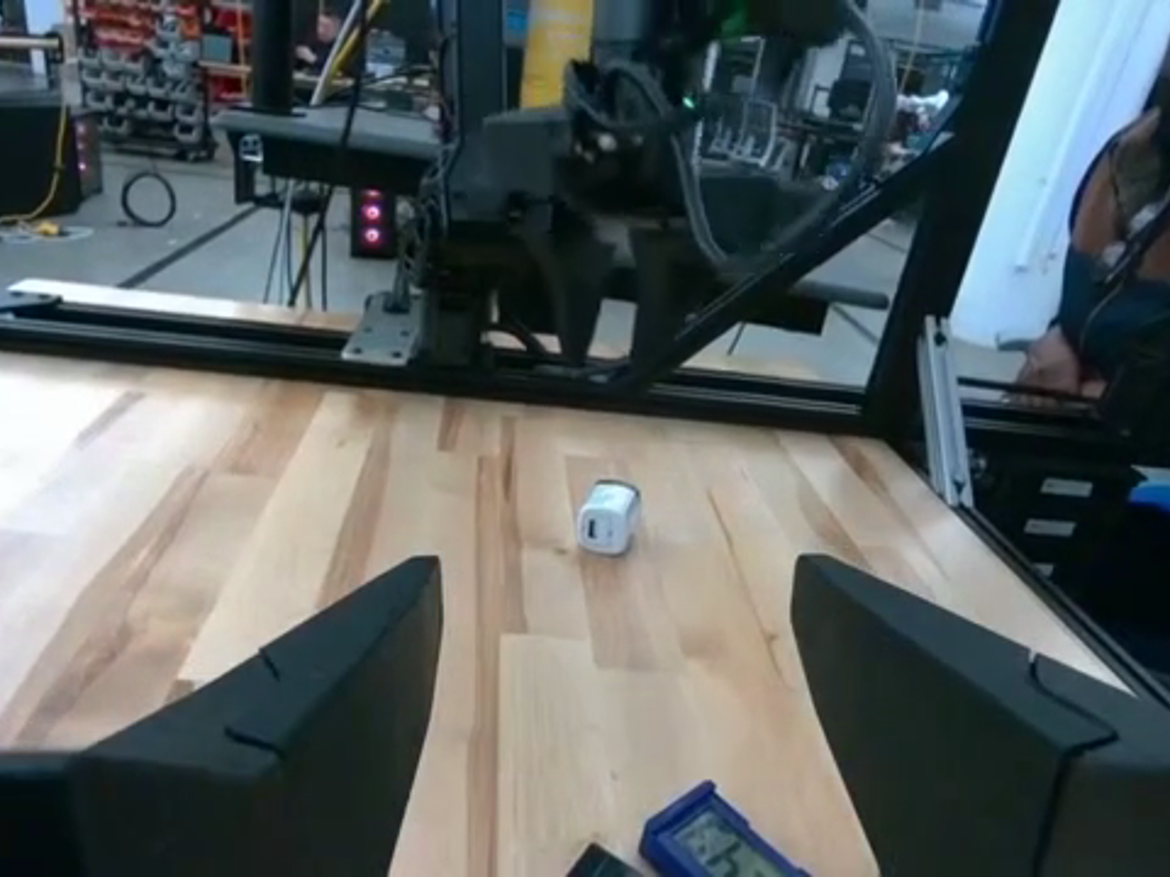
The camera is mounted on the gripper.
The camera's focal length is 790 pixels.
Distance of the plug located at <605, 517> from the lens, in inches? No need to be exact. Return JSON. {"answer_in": 17}
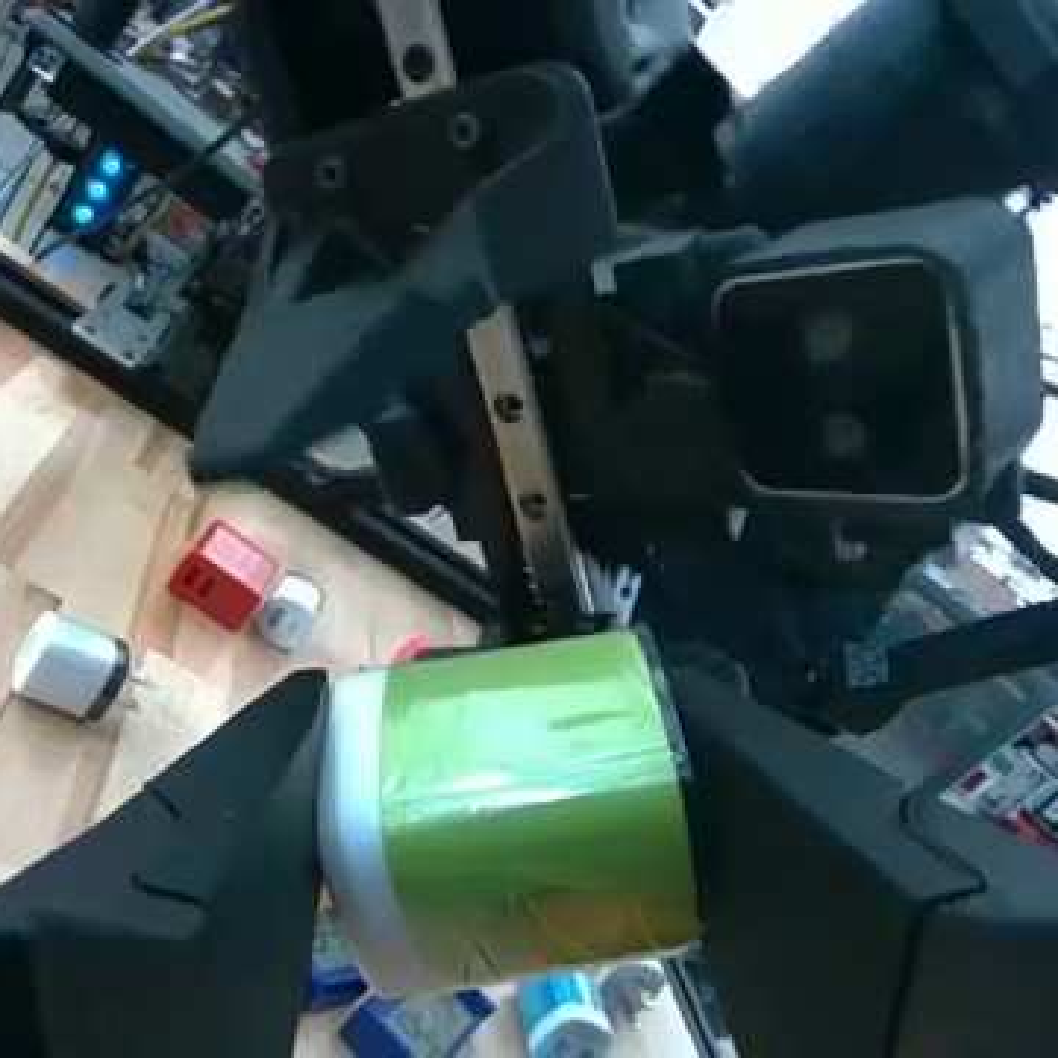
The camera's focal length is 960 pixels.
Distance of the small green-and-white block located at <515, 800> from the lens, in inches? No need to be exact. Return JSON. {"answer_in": 3}
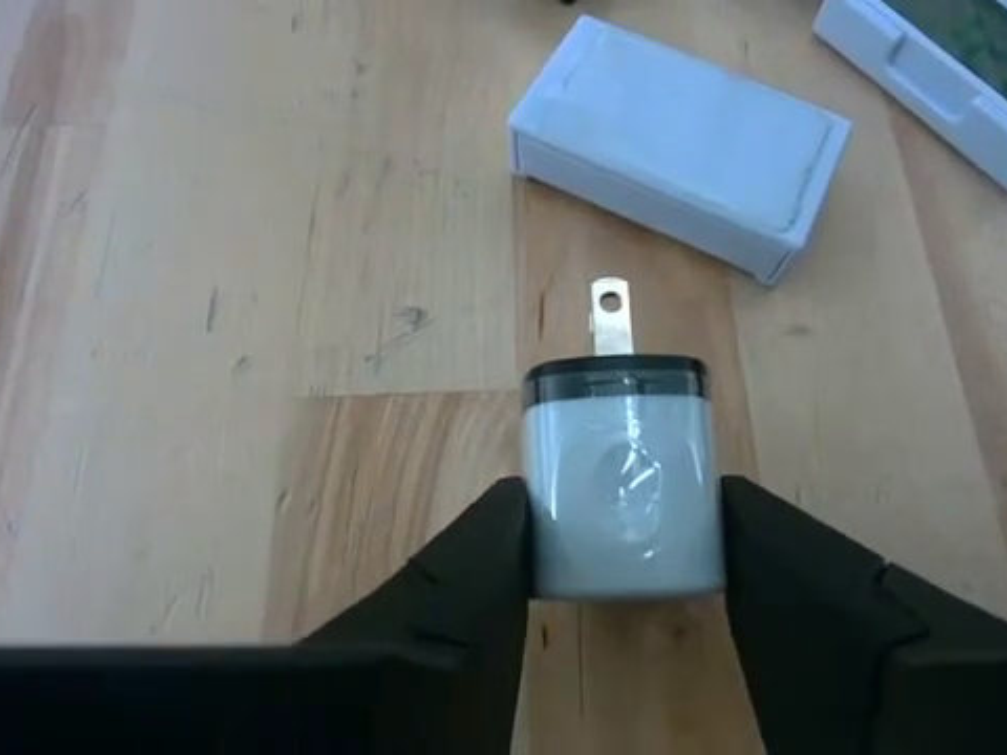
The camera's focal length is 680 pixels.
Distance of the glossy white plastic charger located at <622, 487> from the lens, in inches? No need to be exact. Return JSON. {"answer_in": 4}
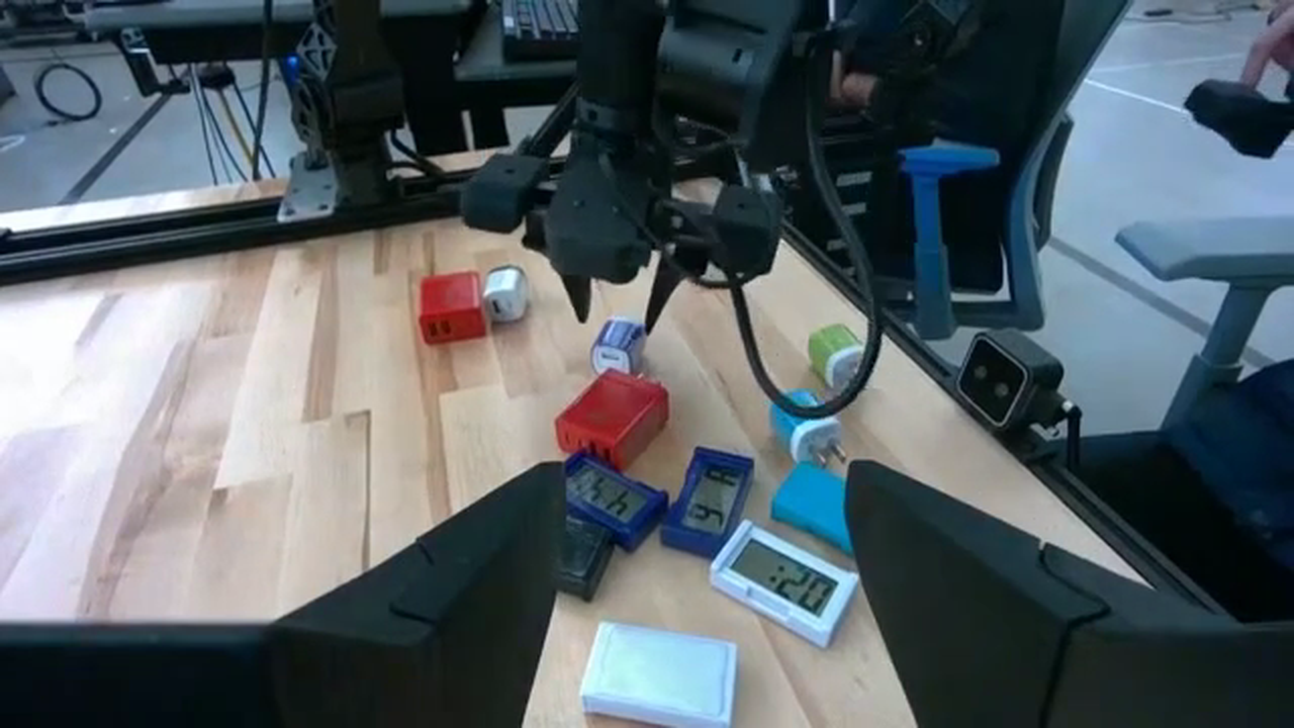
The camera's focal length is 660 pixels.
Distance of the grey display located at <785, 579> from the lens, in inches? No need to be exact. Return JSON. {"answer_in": 12}
